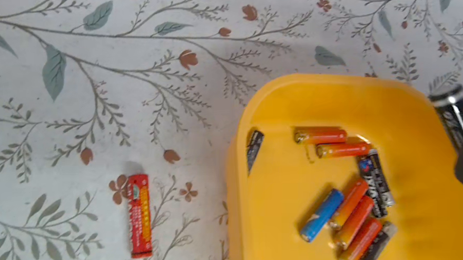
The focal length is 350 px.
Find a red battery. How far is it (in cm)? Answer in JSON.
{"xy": [140, 180], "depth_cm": 22.9}
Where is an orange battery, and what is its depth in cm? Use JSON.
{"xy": [358, 189], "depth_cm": 27.1}
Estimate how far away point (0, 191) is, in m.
0.22
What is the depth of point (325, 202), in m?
0.26
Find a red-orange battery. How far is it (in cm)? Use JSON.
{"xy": [372, 227], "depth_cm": 26.2}
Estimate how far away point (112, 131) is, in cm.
24.8
